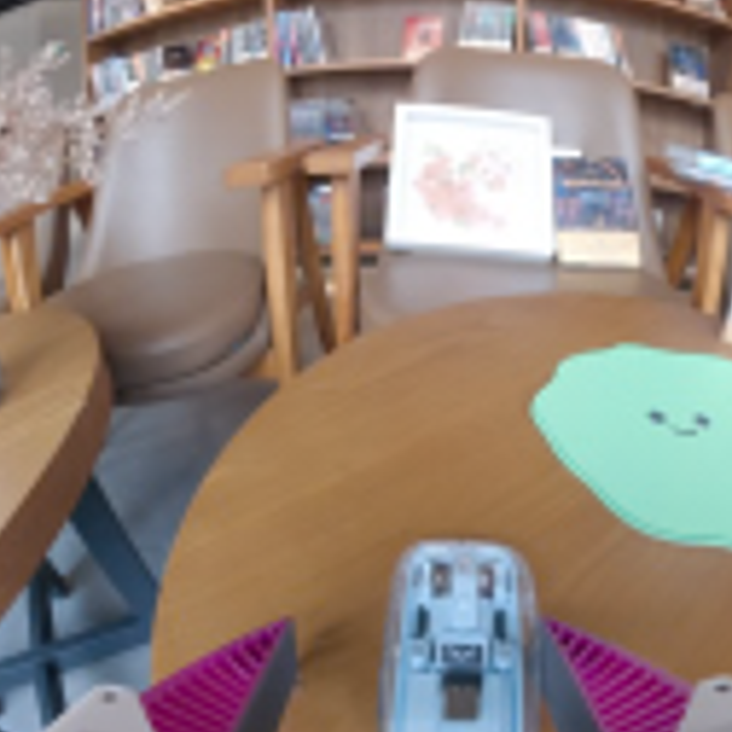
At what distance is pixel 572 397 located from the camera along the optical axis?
0.33 metres

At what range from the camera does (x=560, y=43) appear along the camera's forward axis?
142.6 cm

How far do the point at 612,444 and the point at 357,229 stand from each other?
603 mm

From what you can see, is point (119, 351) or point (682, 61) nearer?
point (119, 351)

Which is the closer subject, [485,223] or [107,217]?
[485,223]

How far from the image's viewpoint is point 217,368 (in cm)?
73.4

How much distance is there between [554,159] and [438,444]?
76.0 cm

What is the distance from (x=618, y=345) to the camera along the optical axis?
1.275 feet

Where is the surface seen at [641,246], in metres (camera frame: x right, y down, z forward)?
(0.502, -0.238, 0.830)

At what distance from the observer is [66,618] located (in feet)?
2.42

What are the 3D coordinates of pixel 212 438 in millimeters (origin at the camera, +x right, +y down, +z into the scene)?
(-376, 167, 1189)

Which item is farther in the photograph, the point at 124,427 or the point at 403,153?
the point at 124,427

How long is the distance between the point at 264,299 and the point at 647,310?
588mm

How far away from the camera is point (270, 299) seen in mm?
810

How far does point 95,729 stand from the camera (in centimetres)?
7.4

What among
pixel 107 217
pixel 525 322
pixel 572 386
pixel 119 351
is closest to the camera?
pixel 572 386

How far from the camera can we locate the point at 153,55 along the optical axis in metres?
1.64

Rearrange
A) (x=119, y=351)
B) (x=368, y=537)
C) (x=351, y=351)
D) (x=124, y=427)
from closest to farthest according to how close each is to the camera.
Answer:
(x=368, y=537) < (x=351, y=351) < (x=119, y=351) < (x=124, y=427)

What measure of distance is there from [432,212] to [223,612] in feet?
2.57

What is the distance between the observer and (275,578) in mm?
225

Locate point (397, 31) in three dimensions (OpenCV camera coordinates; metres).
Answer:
(0.085, -1.359, 1.715)

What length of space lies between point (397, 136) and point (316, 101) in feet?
3.42

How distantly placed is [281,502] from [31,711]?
742 millimetres
